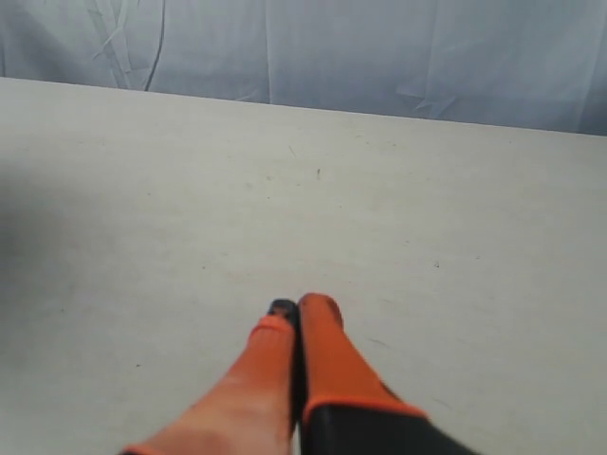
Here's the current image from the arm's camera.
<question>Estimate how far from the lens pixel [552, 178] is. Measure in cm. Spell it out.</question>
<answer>Fifty-five centimetres</answer>
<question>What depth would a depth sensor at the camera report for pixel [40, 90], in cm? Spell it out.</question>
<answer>Seventy-three centimetres</answer>
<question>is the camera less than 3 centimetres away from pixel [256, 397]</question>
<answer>No</answer>
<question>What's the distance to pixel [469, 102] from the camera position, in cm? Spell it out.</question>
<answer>Seventy centimetres</answer>
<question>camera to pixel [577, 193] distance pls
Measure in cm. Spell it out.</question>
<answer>Fifty-two centimetres</answer>
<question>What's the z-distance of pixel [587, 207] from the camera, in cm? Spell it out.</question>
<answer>Fifty centimetres</answer>
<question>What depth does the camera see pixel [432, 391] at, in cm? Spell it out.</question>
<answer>Thirty-one centimetres</answer>
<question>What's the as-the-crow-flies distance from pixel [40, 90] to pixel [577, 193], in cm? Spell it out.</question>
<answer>Seventy-six centimetres</answer>
